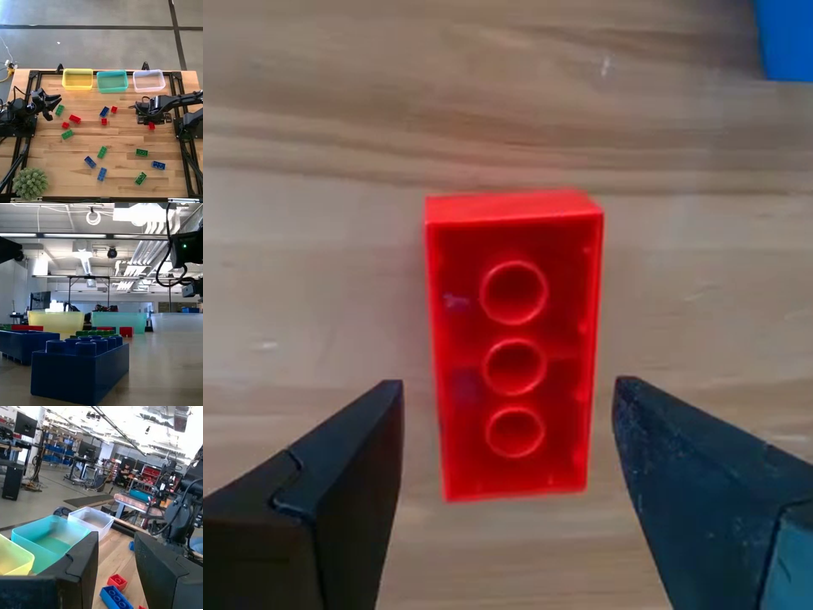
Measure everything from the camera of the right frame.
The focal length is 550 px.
1. Is the separation between the red brick at pixel (514, 339) and the tool tip below 3 cm? (Y/N)
Y
